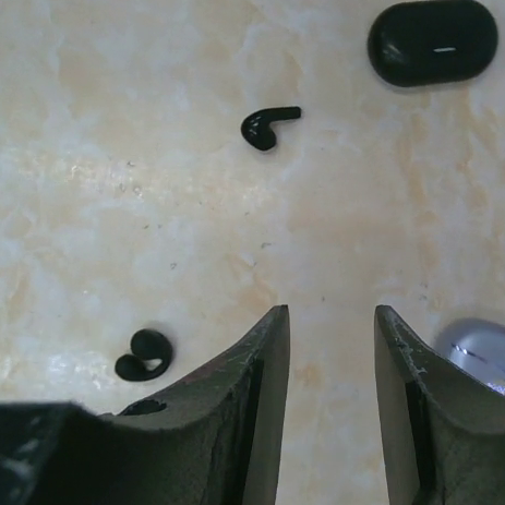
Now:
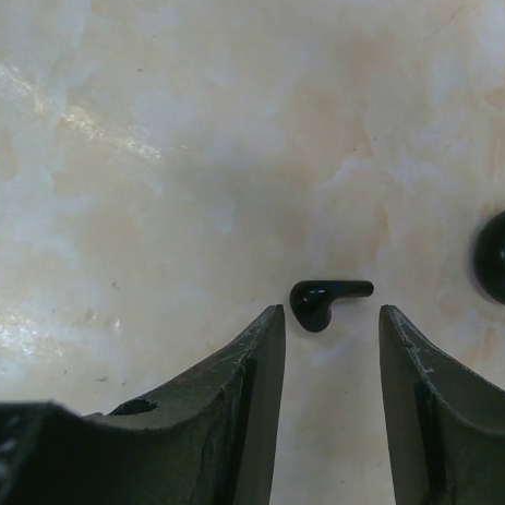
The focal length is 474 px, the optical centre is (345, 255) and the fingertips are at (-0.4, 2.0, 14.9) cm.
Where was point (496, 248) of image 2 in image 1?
[379, 49]
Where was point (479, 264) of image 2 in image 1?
[376, 66]
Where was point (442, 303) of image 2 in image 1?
[363, 108]
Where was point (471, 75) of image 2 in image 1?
out of view
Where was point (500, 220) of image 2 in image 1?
[375, 26]
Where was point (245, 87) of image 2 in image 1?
[161, 6]
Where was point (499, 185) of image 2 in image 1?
[372, 0]
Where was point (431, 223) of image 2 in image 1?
[329, 50]
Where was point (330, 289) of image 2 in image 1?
[265, 115]
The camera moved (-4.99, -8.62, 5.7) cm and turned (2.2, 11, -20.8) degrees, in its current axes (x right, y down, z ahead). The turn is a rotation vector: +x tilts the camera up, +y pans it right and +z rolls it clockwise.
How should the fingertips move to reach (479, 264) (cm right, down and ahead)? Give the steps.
Same point in image 1: (376, 66)
Lens distortion: small
With the camera's turn undone = (376, 66) rotated by (-2.2, -11, 20.8) degrees = (348, 94)
Parallax in y = 94 - 264 = -170 px
Pixels from centre = 94 - 255 = -161 px
Depth = (focal length * move down - pixels from centre * move ahead) / parallax = (474 * (-8.62) - (-161) * 5.7) / (-170) = (-4085.88 - (-917.7)) / (-170) = -3168.18 / (-170) = 18.6 cm
Right of the camera = (x - centre x) * depth / focal length = (479 - 345) * 18.6 / 474 = 5.3 cm
Down from the camera = (y - centre y) * depth / focal length = (264 - 255) * 18.6 / 474 = 0.4 cm
Offset = (right, down, depth) - fingertips = (5.3, 0.4, 18.6) - (-0.4, 2.0, 14.9) = (5.7, -1.6, 3.7) cm
Between the fingers? no
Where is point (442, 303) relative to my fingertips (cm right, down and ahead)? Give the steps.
Same point in image 1: (363, 108)
Lens distortion: small
With the camera's turn undone = (363, 108) rotated by (-2.2, -11, 20.8) degrees = (321, 127)
Parallax in y = 127 - 303 = -176 px
Pixels from centre = 127 - 255 = -128 px
Depth = (focal length * move down - pixels from centre * move ahead) / parallax = (474 * (-8.62) - (-128) * 5.7) / (-176) = (-4085.88 - (-729.6)) / (-176) = -3356.28 / (-176) = 19.1 cm
Right of the camera = (x - centre x) * depth / focal length = (442 - 345) * 19.1 / 474 = 3.9 cm
Down from the camera = (y - centre y) * depth / focal length = (303 - 255) * 19.1 / 474 = 1.9 cm
Offset = (right, down, depth) - fingertips = (3.9, 1.9, 19.1) - (-0.4, 2.0, 14.9) = (4.3, -0.1, 4.2) cm
Between the fingers? no
